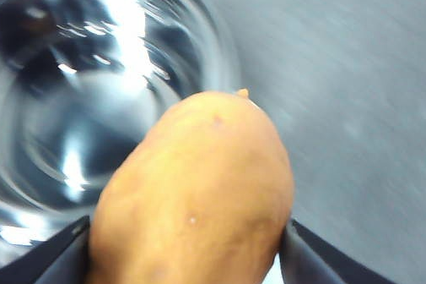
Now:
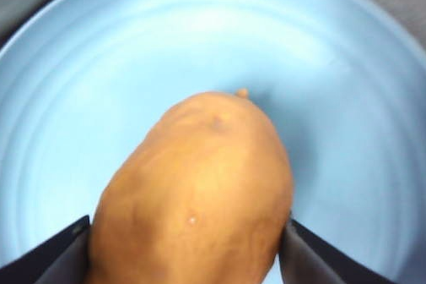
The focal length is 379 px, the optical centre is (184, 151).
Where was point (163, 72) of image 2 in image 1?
hidden
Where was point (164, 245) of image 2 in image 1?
moved
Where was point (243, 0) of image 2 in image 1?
hidden
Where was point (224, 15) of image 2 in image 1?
hidden
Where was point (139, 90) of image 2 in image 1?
hidden
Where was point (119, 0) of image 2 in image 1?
hidden
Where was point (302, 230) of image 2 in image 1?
on the gripper
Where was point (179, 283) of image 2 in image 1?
moved
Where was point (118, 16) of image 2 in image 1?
hidden
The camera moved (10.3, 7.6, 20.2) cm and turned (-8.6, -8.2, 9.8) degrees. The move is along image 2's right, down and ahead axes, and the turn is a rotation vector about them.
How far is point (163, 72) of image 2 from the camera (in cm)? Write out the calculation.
Same point in image 1: hidden, so can't triangulate
Depth by eye ≈ 17.3 cm
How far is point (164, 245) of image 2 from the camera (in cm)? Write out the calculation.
Same point in image 1: it moved, so can't triangulate
Depth by eye ≈ 9.4 cm
